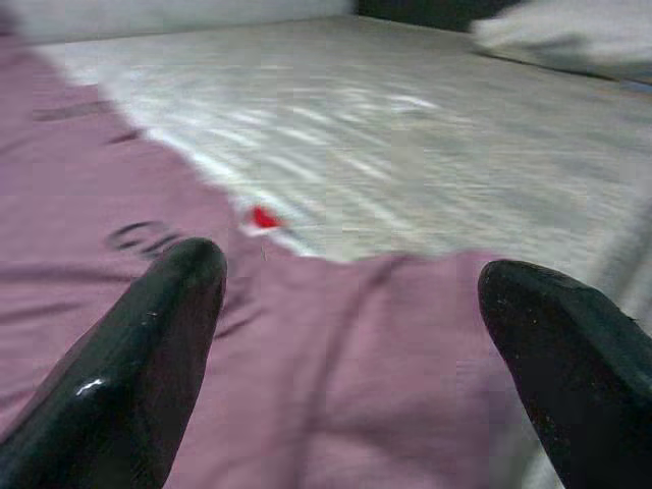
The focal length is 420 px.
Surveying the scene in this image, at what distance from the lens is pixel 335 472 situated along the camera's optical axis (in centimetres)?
18.0

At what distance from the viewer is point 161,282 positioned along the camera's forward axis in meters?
0.075

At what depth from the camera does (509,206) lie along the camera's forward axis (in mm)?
447

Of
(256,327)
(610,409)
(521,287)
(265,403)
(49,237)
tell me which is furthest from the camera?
(49,237)

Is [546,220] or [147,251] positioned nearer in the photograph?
[147,251]

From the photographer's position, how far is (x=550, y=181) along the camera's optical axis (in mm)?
498

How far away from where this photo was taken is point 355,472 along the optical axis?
0.181m

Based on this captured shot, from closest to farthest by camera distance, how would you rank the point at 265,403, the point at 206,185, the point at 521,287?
the point at 521,287
the point at 265,403
the point at 206,185

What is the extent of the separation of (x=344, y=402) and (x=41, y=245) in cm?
28.9

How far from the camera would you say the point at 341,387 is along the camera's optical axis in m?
0.212

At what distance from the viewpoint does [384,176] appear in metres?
0.500

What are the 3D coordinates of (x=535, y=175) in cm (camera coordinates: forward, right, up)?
(51.0, 25.6, 8.1)

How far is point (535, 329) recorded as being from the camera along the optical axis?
0.081 m

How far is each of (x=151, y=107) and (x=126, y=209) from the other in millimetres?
380

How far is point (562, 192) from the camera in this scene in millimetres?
477

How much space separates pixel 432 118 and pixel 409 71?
32.3 cm

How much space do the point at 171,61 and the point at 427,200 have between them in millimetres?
803

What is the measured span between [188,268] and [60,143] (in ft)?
1.801

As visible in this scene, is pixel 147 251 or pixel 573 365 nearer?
pixel 573 365

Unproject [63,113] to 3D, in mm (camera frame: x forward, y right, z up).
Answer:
(603, -384, 185)

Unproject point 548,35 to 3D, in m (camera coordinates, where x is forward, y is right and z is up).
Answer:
(1.037, 0.555, 0.516)

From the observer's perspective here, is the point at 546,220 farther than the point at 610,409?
Yes

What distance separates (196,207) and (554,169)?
43.9 centimetres
